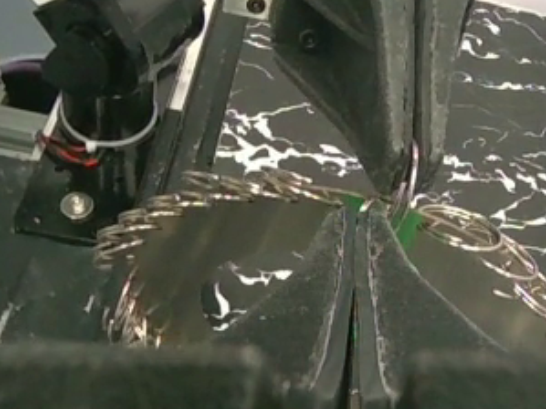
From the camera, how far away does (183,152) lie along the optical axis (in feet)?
1.741

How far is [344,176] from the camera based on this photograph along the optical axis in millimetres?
537

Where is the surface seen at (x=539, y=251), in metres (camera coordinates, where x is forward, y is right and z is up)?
(0.520, 0.199, -0.035)

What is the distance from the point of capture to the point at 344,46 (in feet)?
0.641

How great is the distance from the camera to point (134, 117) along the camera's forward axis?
0.492 meters

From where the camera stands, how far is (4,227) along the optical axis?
1.562 ft

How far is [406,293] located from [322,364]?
0.028 m

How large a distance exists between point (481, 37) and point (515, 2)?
0.126 metres

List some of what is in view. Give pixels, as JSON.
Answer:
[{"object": "keyring", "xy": [411, 176]}]

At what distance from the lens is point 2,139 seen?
0.512m

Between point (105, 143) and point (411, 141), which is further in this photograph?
point (105, 143)

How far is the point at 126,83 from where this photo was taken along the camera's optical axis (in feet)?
1.398

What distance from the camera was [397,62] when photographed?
16.0cm

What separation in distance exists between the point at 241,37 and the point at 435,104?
1.541 feet

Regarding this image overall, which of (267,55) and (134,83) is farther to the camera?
(267,55)

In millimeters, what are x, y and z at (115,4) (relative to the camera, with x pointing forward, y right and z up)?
(396, -85, 110)

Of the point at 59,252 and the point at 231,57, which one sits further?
the point at 231,57

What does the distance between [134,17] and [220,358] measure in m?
0.394
